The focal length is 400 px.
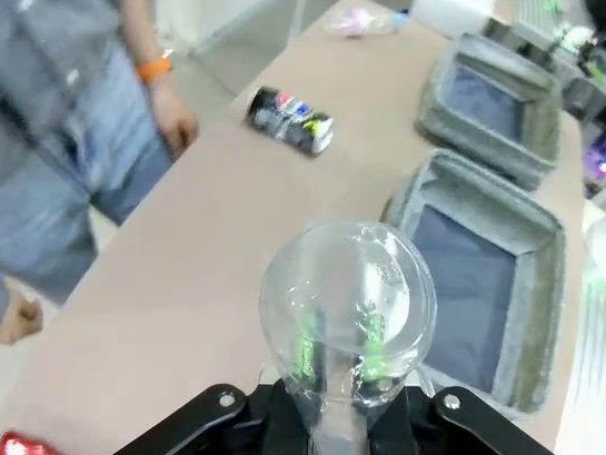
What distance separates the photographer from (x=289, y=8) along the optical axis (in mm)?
2304

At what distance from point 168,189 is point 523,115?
65.3cm

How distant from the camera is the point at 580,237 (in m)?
0.568

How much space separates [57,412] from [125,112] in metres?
0.388

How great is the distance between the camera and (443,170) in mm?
502

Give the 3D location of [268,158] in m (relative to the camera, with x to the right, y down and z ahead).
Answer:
(-0.045, -0.090, 0.518)

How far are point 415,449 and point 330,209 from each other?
0.420 meters

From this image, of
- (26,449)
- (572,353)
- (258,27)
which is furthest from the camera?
(258,27)

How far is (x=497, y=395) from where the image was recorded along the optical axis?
40.0 centimetres

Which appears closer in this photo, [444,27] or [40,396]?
[40,396]

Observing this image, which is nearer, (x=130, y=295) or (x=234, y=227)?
(x=130, y=295)

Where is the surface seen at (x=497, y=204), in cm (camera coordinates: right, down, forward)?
(26.0, -3.3, 49.7)

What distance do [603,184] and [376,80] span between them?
220.4cm

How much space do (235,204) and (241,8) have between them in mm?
1975

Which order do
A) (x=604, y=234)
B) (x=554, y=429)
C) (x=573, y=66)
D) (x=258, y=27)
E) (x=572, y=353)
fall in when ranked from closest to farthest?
(x=554, y=429) < (x=572, y=353) < (x=604, y=234) < (x=573, y=66) < (x=258, y=27)

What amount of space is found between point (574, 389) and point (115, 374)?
73.7cm

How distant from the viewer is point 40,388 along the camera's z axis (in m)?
0.327

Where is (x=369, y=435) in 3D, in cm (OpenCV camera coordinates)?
(1.6, 5.1, 8.8)

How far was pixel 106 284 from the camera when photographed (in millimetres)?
397

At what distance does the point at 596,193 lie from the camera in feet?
5.978

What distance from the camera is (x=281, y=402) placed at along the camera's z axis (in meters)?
0.100

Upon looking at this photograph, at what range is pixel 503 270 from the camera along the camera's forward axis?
494mm

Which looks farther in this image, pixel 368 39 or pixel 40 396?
pixel 368 39
